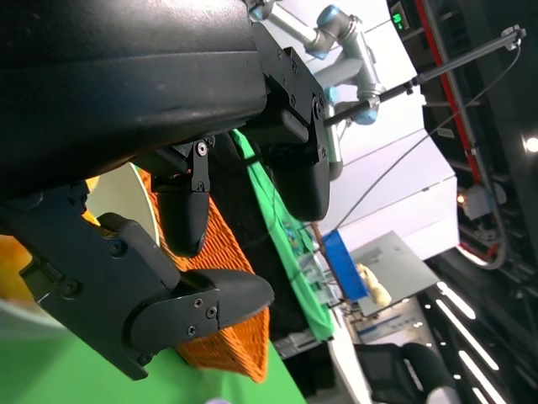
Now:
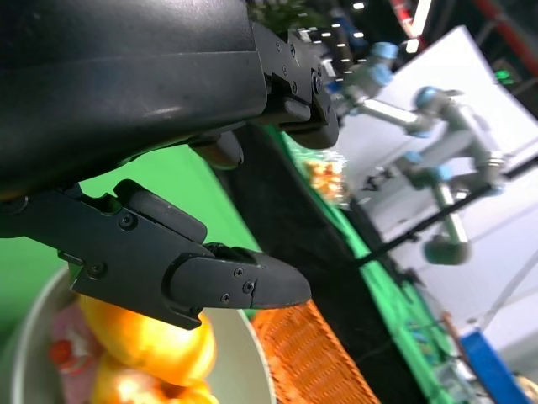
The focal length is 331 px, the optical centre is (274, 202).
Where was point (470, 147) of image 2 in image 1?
[357, 76]
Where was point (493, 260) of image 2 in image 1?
[357, 181]
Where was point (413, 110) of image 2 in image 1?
[315, 28]
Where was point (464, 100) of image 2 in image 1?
[360, 29]
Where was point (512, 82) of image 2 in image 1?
[402, 28]
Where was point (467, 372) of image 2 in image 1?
[323, 263]
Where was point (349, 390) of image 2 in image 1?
[227, 253]
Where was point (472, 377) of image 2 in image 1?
[326, 268]
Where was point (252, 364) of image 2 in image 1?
[142, 207]
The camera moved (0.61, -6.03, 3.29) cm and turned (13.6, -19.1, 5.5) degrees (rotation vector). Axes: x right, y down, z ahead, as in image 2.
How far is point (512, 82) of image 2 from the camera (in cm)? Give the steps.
In image 1: (402, 28)
Lens distortion: small
Corrected for the turn = (402, 28) rotated by (-13.6, 19.1, -5.5) degrees = (514, 79)
Parallax in y = 79 - 82 = -3 px, too small to triangulate
Depth ~ 342.6 cm
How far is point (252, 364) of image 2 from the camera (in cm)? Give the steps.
In image 1: (142, 207)
Lens distortion: small
Corrected for the turn = (142, 207) rotated by (-13.6, 19.1, -5.5) degrees = (261, 292)
Parallax in y = 292 - 364 = -72 px
Pixels from centre = 292 - 202 = 90 px
Depth = (focal length * move down - pixels from centre * move ahead) / parallax = (331 * (-6.03) - 90 * 3.29) / (-72) = (-1995.93 - 296.1) / (-72) = -2292.03 / (-72) = 31.8 cm
